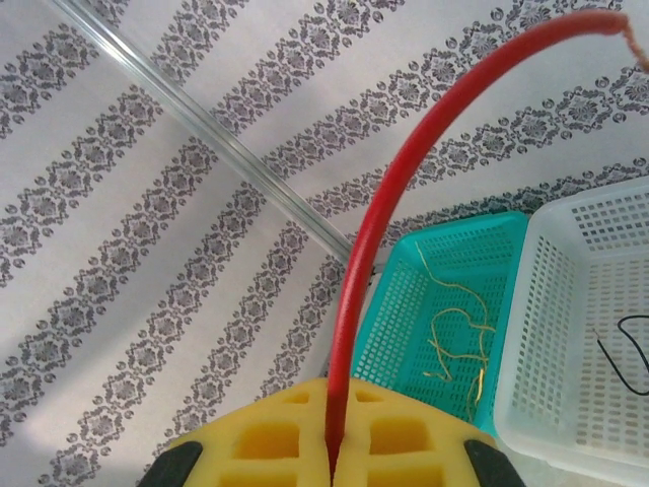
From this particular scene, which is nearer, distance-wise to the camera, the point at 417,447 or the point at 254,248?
the point at 417,447

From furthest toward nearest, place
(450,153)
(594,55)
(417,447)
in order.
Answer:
(450,153), (594,55), (417,447)

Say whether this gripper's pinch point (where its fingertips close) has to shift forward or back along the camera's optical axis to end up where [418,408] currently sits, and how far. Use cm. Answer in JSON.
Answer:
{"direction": "back", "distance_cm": 1.9}

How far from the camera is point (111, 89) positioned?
2.305 feet

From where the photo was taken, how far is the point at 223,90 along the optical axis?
0.723m

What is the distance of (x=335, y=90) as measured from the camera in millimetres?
626

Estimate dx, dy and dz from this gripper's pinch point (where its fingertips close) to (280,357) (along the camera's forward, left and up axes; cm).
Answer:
(76.0, 9.6, -19.9)

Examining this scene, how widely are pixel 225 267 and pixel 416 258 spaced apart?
37.7 centimetres

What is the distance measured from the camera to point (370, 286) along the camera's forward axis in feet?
3.121

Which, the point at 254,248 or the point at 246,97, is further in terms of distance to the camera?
the point at 254,248

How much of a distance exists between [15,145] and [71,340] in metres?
0.312

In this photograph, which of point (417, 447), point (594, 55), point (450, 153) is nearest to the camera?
point (417, 447)

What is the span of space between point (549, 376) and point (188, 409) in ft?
1.930

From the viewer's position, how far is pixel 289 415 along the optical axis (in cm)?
7.2

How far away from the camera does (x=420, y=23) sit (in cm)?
49.1

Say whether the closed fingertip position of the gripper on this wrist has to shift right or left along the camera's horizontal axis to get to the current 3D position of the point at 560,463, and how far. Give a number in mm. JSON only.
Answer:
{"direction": "right", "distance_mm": 220}

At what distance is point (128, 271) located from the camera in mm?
685

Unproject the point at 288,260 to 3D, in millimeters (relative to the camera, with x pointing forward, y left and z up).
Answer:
(898, 81, -28)

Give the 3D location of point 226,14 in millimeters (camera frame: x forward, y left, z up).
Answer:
(593, 147, 349)

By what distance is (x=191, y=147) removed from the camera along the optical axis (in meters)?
0.784

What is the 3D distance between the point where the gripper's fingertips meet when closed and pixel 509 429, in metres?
0.418

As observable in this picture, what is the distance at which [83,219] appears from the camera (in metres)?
0.652

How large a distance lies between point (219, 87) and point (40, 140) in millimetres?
302

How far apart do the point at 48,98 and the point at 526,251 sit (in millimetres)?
774

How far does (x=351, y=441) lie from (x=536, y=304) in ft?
1.744

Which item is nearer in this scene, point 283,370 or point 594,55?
point 594,55

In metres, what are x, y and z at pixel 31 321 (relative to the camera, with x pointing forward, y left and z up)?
(0.592, 0.439, -0.110)
